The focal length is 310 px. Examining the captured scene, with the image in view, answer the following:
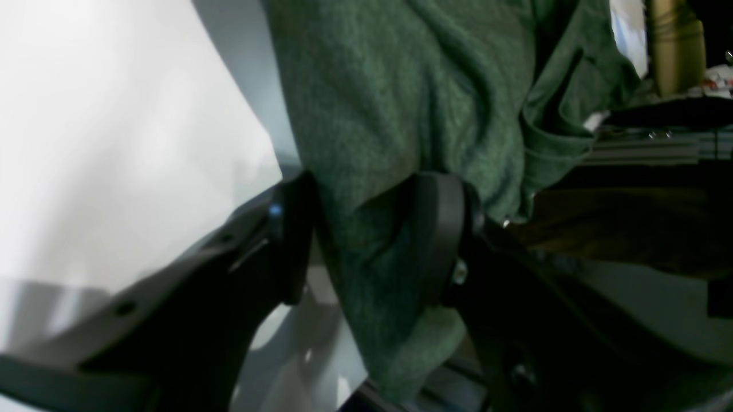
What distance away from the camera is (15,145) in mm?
69
